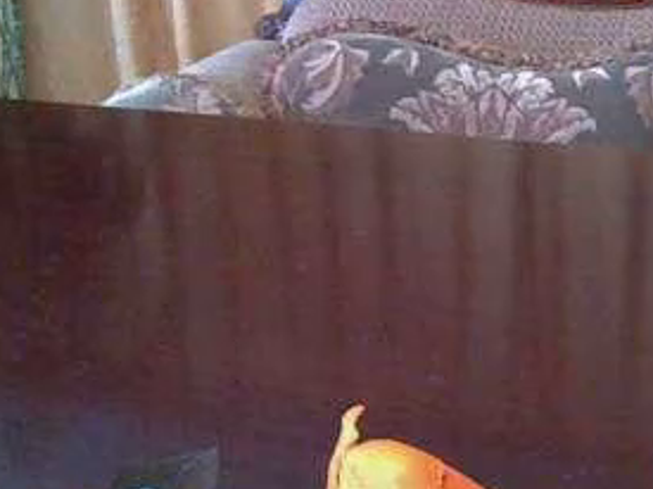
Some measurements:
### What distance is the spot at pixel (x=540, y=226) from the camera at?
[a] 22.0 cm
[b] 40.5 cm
b

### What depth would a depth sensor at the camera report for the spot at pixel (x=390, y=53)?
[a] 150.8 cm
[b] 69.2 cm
a

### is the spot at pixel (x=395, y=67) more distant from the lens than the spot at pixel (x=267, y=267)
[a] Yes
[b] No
a

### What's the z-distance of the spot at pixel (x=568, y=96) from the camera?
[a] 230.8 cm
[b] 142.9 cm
b

